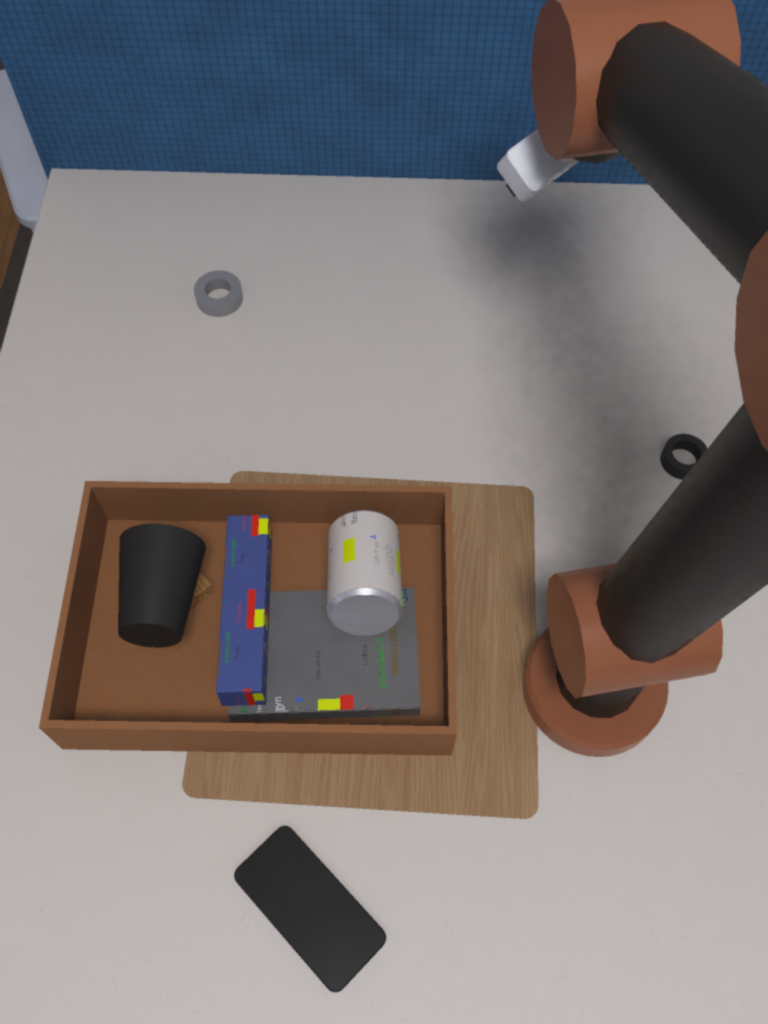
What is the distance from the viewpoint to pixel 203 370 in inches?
45.93

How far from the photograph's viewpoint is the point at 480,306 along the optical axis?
3.991 feet

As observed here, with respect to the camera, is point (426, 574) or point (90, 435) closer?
point (426, 574)

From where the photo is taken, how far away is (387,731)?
87.9 centimetres

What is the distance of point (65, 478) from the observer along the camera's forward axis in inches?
43.05

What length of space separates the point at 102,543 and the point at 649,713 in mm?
592

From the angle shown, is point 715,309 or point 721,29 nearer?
point 721,29

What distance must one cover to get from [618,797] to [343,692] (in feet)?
0.926

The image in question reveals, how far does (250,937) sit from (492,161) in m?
0.987

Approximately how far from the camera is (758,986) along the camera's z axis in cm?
85.0

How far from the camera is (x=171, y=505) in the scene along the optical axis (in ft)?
3.386

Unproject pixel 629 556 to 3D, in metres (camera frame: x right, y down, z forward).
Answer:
(0.175, 0.032, 0.691)

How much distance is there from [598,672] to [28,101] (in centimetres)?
101.3

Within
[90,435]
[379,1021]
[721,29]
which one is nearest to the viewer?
[721,29]

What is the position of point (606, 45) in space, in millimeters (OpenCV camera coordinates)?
(148, -310, 643)

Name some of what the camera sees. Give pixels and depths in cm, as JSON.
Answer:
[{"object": "can", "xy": [364, 573], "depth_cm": 93.1}]

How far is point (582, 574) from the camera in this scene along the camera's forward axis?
80.7 centimetres

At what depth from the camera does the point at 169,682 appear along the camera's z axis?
975mm
